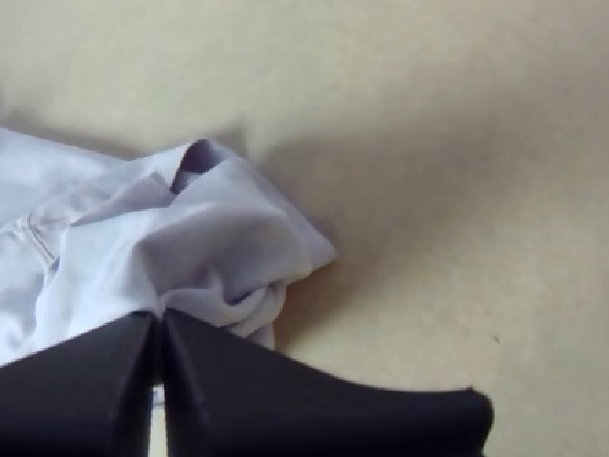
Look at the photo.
Comparing how far point [286, 258] and point [325, 326] are from the camera, the farther is point [325, 326].
Seen from the camera, point [490, 298] lies at a depth of 0.201 metres.
The distance from point [325, 326] to point [286, 258] is 0.049 metres.
Of point [370, 134] and point [516, 322], the one farther from the camera is point [370, 134].
Point [263, 106] is at a depth of 0.246 metres.
Looking through the camera, point [352, 369] is about 0.212 metres away.
